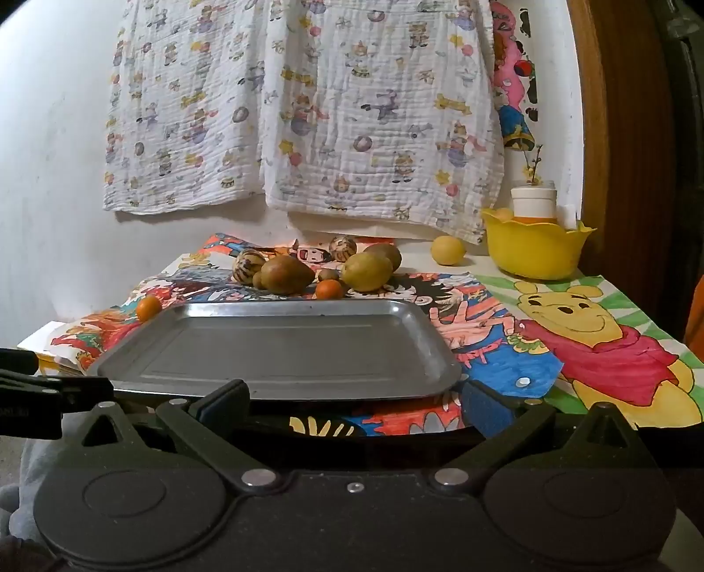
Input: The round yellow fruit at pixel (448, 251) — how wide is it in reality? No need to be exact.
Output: 6 centimetres
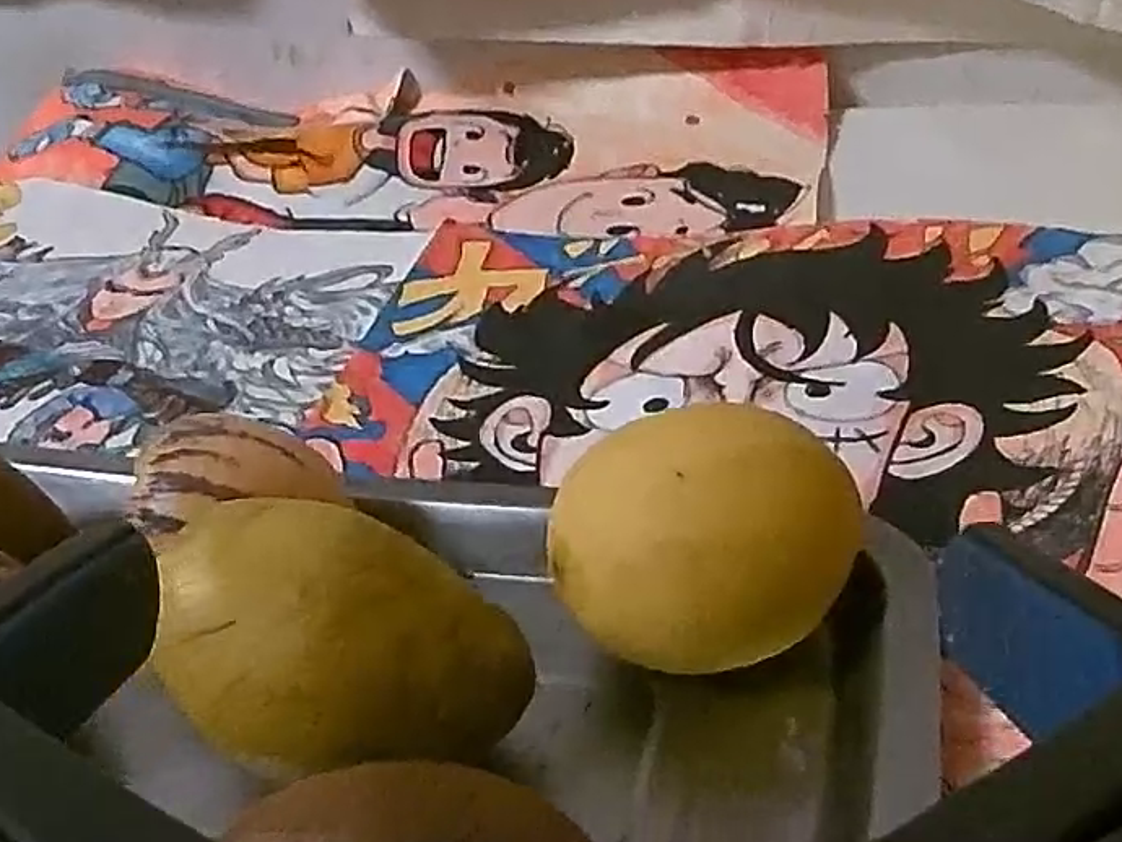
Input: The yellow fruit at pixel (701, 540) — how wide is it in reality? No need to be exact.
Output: 6 centimetres
